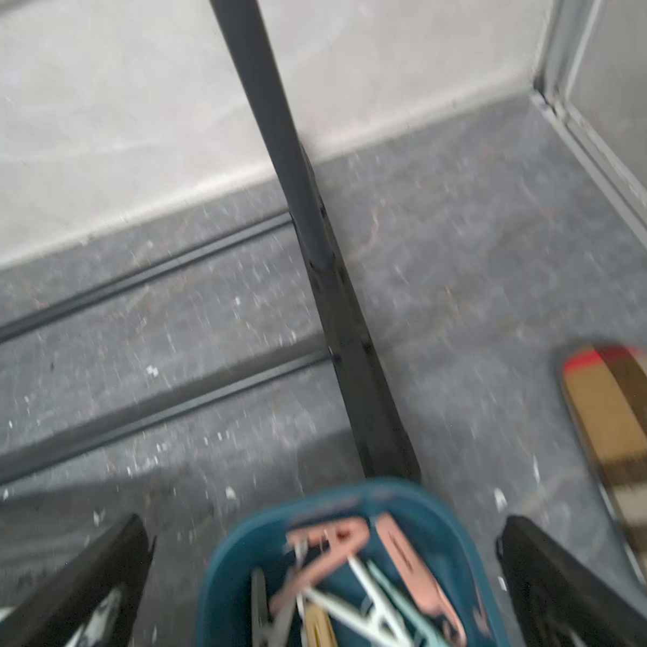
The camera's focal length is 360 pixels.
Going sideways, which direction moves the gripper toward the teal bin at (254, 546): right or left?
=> Left
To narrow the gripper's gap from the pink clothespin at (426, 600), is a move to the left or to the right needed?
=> Right
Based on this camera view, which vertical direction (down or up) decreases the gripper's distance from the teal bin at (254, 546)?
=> Down
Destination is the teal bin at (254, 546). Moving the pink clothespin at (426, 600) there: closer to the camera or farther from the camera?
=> Farther
